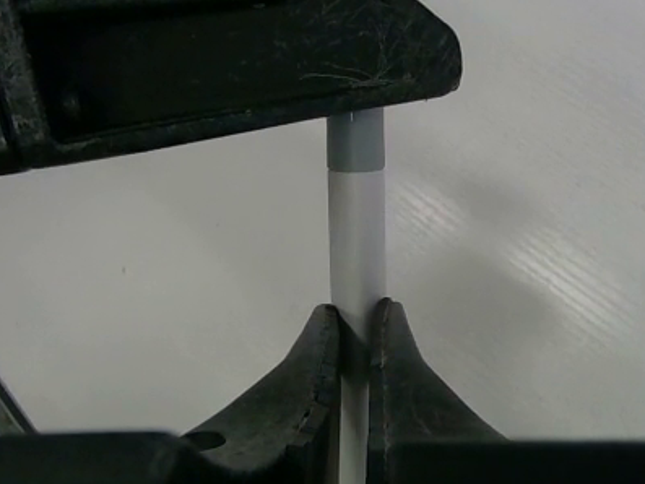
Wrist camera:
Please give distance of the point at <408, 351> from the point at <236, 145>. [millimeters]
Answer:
300 mm
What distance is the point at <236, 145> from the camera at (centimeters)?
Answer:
39.1 cm
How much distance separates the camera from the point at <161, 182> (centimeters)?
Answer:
40.7 cm
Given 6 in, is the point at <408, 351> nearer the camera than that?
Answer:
yep
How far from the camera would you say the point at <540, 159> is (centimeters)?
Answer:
31.5 cm
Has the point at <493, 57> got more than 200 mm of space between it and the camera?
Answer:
yep
